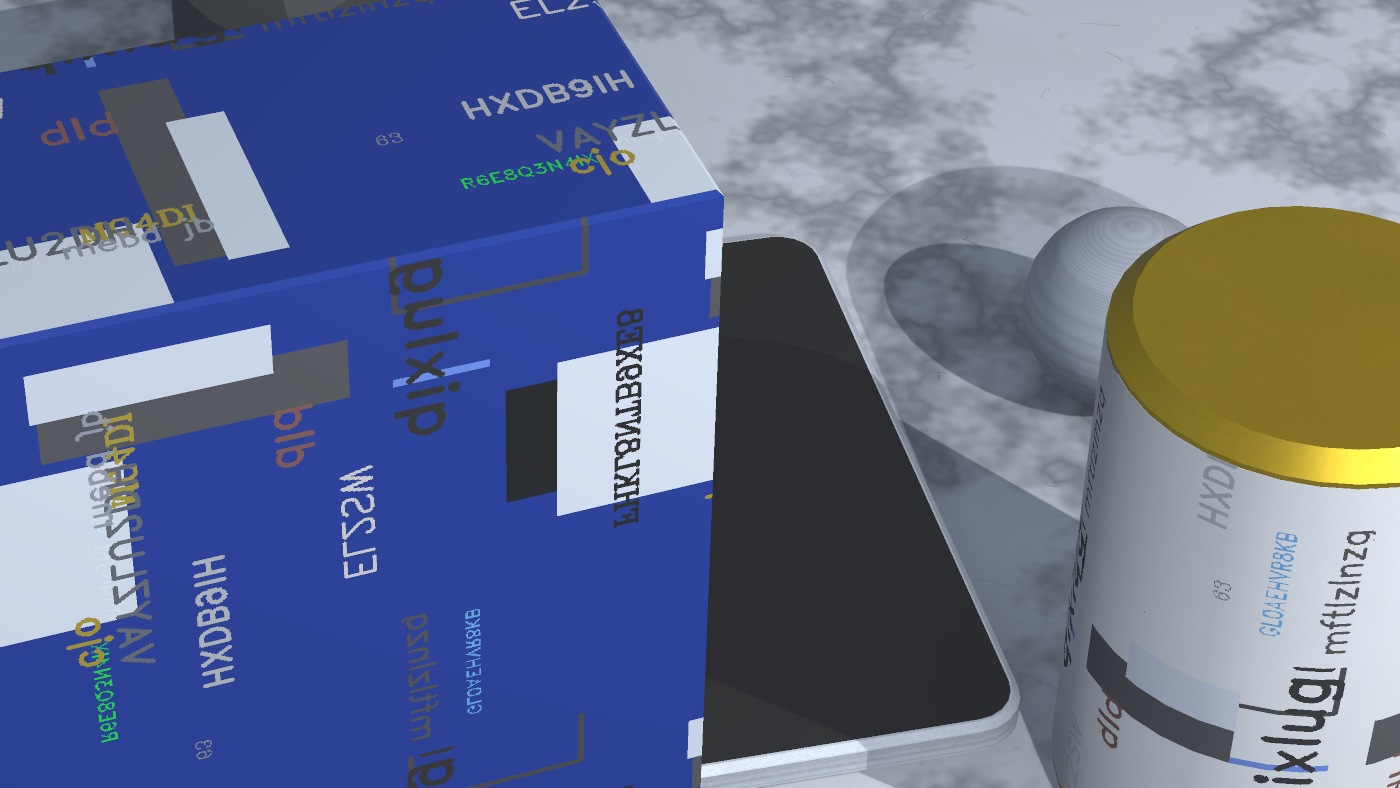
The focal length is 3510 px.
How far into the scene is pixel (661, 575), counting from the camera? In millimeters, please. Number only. 502
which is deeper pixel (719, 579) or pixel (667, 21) pixel (667, 21)
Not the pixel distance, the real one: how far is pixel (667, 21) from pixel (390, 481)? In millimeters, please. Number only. 400
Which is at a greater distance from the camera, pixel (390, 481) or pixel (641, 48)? pixel (641, 48)
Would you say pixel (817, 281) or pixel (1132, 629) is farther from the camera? pixel (817, 281)
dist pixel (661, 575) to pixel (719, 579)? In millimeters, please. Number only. 190
